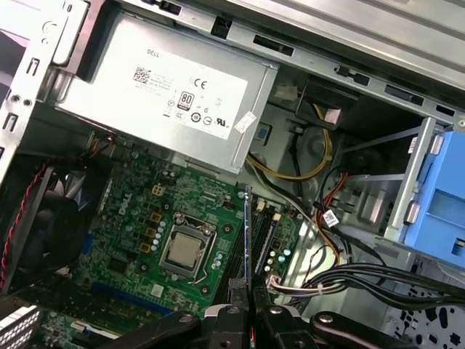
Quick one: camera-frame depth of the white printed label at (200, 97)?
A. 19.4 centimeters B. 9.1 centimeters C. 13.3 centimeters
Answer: A
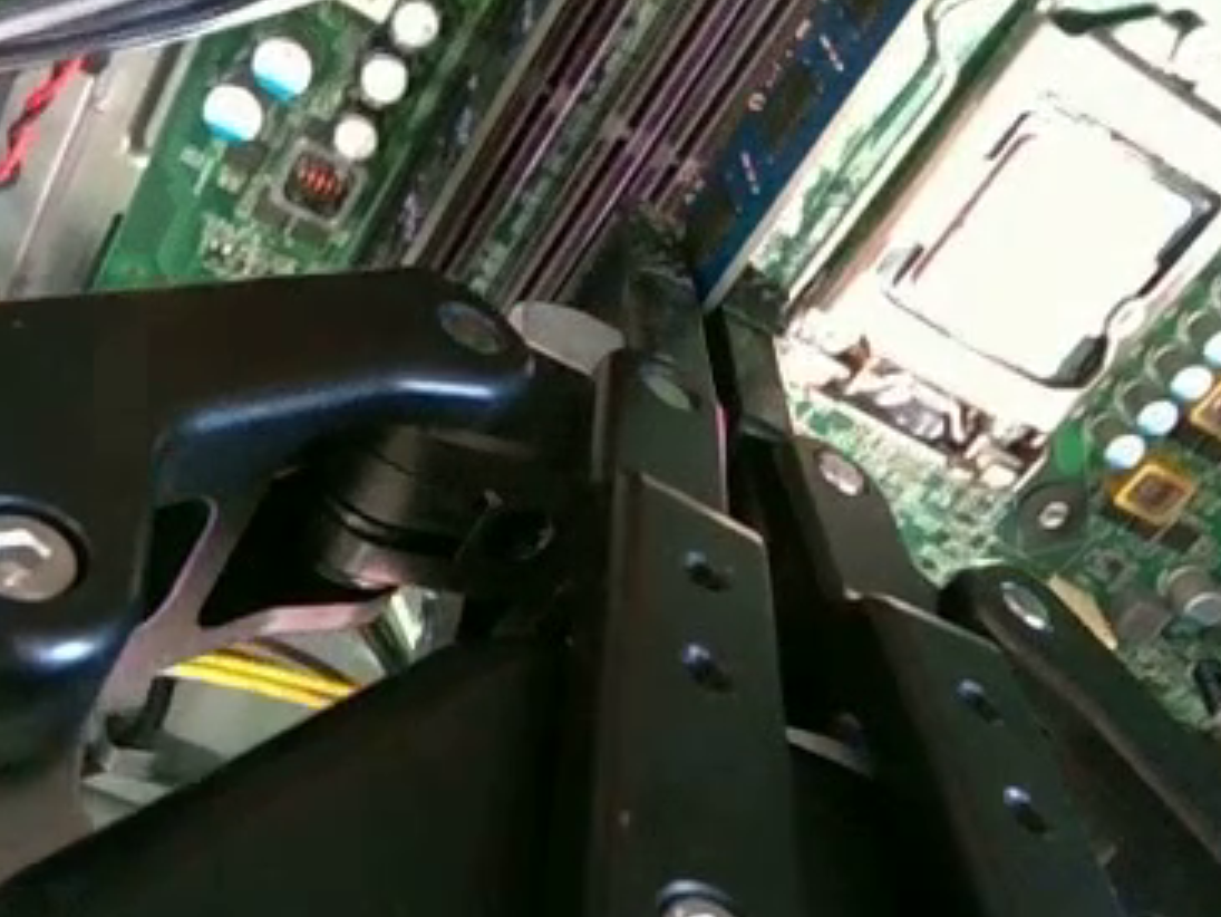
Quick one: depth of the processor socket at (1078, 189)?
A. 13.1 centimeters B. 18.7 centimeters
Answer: B
